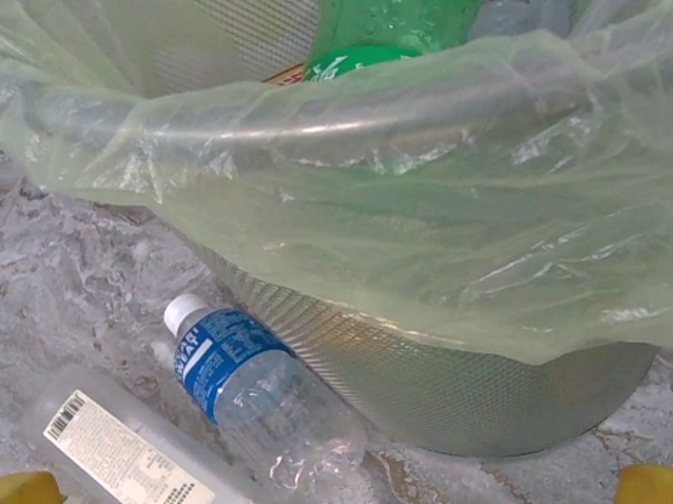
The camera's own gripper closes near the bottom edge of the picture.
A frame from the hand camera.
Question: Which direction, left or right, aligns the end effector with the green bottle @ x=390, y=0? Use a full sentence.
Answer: With the gripper as reference, the green bottle @ x=390, y=0 sits to the right.

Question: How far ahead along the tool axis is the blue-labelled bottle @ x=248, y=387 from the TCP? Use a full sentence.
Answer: Projected onto the approach axis, the distance from the fingertips to the blue-labelled bottle @ x=248, y=387 comes to 189 mm.

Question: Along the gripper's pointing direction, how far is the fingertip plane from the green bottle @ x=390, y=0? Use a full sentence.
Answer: The fingertips would come level with the green bottle @ x=390, y=0 after a forward move of 144 mm.

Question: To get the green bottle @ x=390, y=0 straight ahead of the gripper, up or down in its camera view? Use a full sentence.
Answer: In the gripper's camera frame, the direction toward the green bottle @ x=390, y=0 is up.

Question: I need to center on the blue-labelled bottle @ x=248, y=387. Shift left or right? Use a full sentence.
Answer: Relative to the end effector, the blue-labelled bottle @ x=248, y=387 falls on the left.

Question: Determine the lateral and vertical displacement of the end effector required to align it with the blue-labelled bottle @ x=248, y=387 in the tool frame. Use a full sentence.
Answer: In the gripper's own frame, pointing the fingers straight at the blue-labelled bottle @ x=248, y=387 calls for a shift of 48 mm left and 113 mm down.

